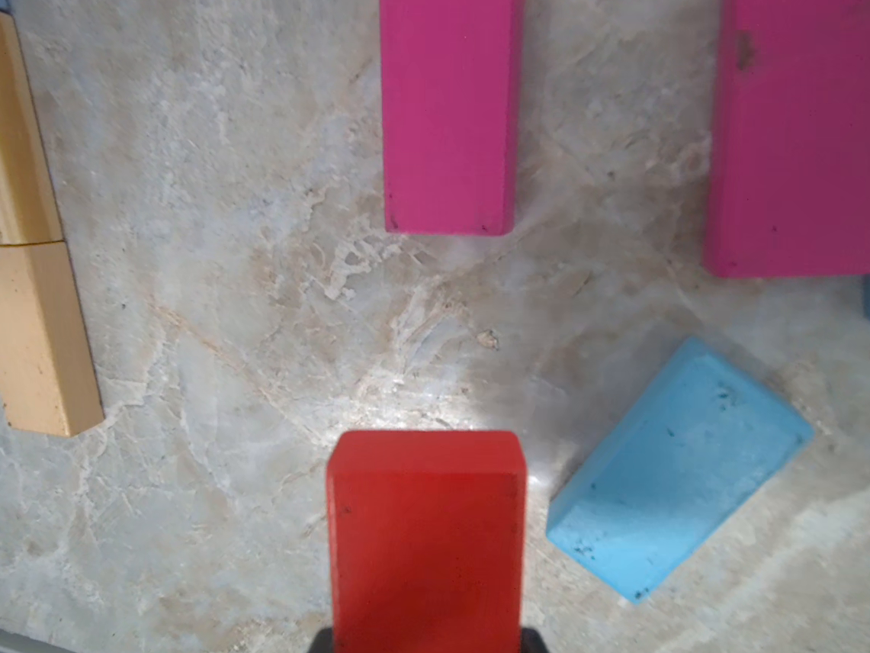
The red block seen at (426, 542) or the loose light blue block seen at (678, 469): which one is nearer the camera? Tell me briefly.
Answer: The red block.
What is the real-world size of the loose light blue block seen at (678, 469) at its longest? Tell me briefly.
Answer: close to 5.8 centimetres
